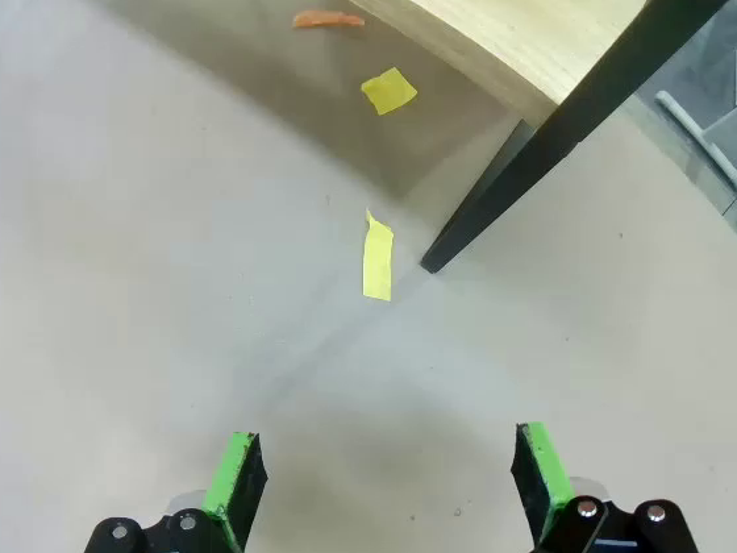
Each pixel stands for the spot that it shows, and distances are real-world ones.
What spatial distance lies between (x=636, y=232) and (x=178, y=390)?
0.950ft

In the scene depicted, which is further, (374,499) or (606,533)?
(374,499)

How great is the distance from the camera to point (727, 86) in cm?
125.9

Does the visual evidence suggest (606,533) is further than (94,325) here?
No

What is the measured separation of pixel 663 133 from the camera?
3.956 ft

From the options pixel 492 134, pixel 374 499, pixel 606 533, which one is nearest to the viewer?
pixel 606 533

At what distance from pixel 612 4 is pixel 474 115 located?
169mm

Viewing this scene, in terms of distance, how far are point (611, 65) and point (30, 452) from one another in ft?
1.101

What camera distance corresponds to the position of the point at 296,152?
0.273 metres

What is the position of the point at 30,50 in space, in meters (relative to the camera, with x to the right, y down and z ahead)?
(-0.266, -0.186, 0.286)

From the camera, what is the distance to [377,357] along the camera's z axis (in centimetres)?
25.1

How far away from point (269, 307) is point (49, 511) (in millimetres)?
191

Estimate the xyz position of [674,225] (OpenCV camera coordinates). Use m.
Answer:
(0.204, -0.036, 0.275)

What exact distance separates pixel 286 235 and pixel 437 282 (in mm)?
87

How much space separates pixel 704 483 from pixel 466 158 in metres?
0.265

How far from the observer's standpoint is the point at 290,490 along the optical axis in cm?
23.4

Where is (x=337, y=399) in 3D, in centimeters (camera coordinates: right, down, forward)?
(-1.6, 6.4, 24.5)

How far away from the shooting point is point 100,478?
22.9 centimetres

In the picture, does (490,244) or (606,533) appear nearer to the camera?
(606,533)

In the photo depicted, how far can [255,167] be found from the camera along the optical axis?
27.0cm

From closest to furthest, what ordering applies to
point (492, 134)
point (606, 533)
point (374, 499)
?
1. point (606, 533)
2. point (374, 499)
3. point (492, 134)

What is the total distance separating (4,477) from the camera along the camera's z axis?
223 millimetres

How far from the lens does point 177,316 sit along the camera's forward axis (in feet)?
0.821
